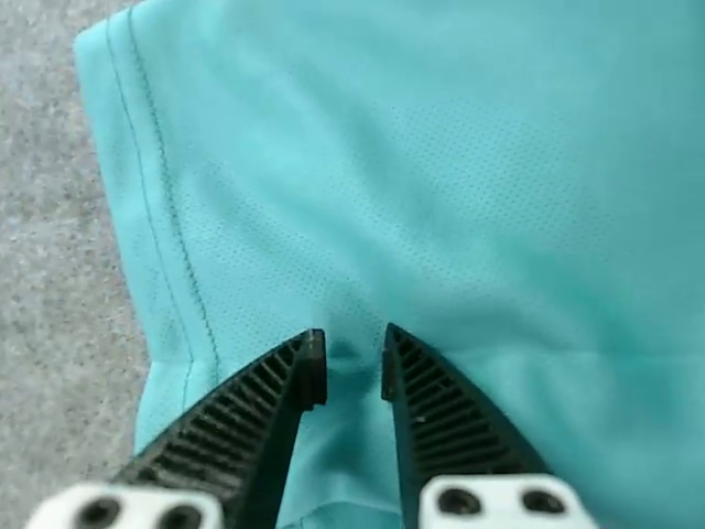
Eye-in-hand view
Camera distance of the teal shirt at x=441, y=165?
12.3cm.
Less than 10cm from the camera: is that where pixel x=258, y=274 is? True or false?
False.
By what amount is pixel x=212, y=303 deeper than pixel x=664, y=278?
2.5cm.
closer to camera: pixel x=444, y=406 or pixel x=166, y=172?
Pixel x=444, y=406.
